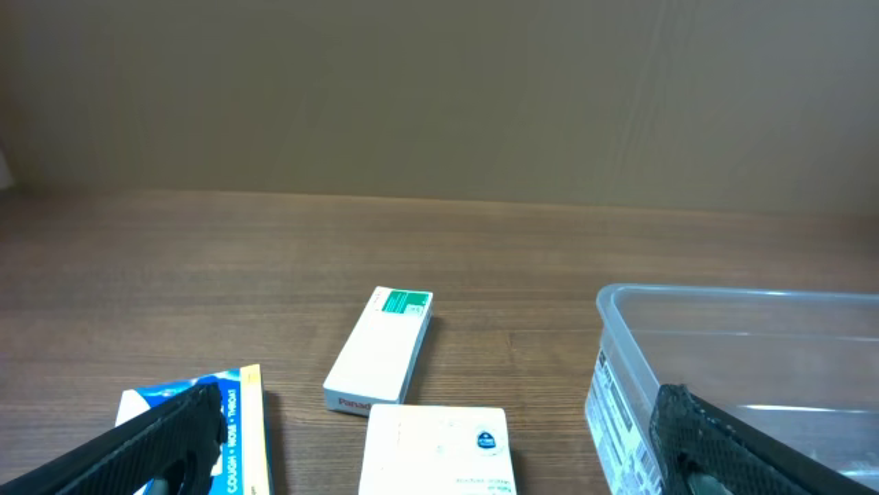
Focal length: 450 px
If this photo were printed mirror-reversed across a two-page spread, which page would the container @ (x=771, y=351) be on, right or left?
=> left
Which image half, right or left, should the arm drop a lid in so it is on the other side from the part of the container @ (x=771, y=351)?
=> left
